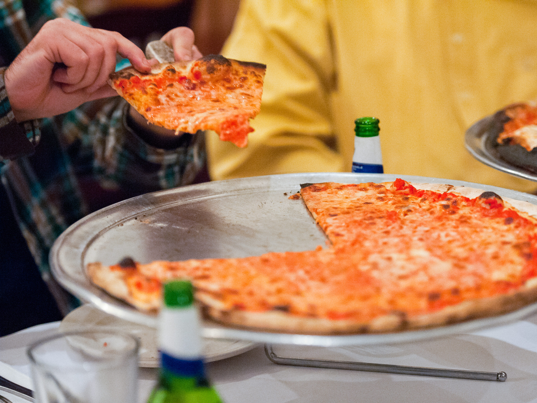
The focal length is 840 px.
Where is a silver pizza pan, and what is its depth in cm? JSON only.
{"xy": [252, 233], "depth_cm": 78.4}
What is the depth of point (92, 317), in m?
0.805
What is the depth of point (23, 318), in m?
1.175
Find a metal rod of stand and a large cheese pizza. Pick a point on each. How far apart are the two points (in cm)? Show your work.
Metal rod of stand: pixel (385, 367), depth: about 76.1 cm
Large cheese pizza: pixel (377, 263), depth: about 70.9 cm
Difference across the image: about 9.9 cm
Depth difference = 76.1 - 70.9 = 5.2 cm
Total distance = sqrt(difference across the image^2 + depth difference^2) = sqrt(9.9^2 + 5.2^2) = 11.2 cm
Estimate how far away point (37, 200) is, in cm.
116.1
